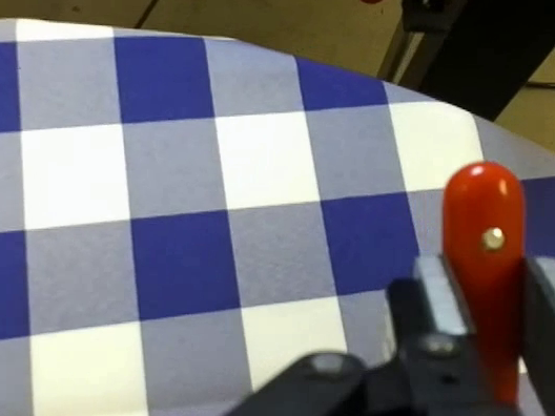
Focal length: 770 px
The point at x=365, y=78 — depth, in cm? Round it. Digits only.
37
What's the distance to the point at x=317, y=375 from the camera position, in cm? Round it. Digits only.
12
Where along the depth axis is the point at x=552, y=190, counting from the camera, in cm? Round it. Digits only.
35
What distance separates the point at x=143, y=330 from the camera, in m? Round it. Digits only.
0.31
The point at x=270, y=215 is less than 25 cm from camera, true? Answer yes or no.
no
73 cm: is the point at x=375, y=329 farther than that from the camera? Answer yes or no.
no
